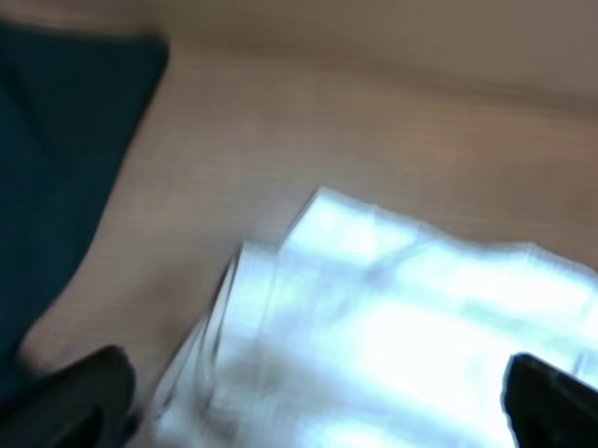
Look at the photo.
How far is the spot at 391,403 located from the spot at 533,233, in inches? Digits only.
7.8
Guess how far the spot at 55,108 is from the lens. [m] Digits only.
0.304
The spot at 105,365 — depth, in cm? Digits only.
8.6
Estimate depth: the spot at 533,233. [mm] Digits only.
357
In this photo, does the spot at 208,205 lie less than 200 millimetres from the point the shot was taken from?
Nope.
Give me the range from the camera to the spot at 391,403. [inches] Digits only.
12.2
